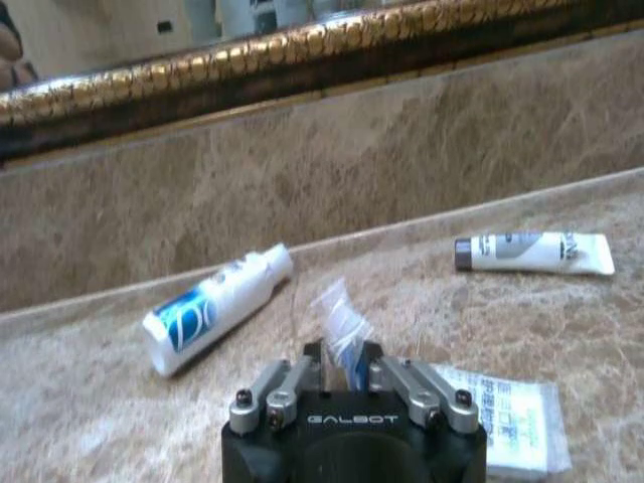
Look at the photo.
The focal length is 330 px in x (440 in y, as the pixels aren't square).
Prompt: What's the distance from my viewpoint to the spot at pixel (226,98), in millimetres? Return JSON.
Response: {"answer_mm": 341}

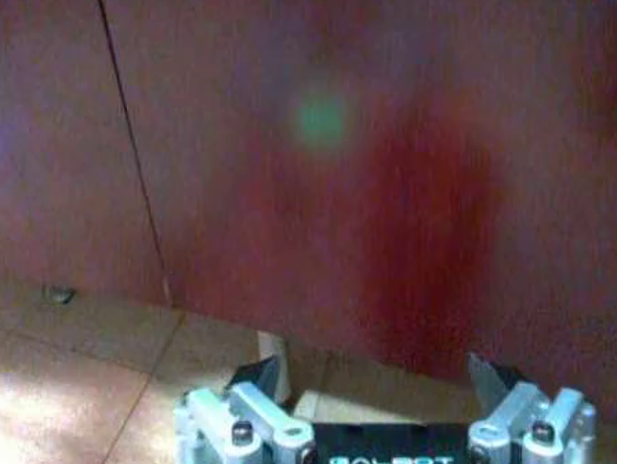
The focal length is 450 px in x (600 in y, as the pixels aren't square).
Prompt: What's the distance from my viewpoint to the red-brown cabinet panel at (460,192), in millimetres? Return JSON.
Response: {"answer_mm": 423}

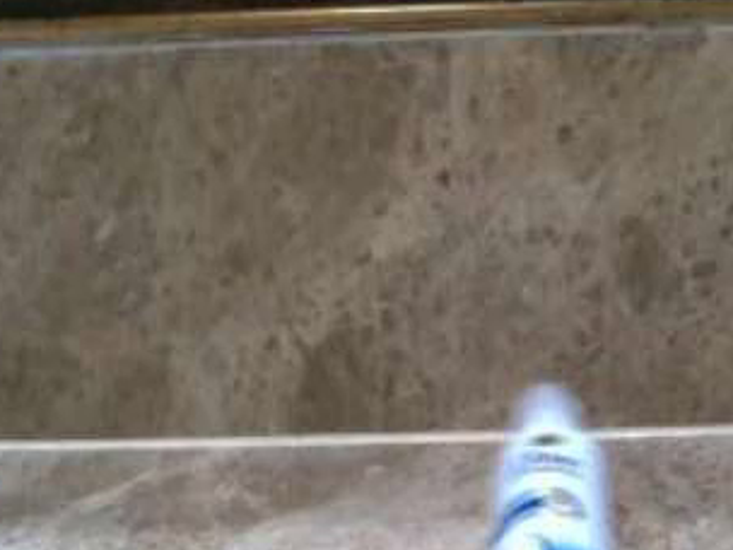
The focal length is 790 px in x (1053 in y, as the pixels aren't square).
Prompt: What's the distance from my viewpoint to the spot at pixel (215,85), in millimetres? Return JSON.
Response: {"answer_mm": 308}

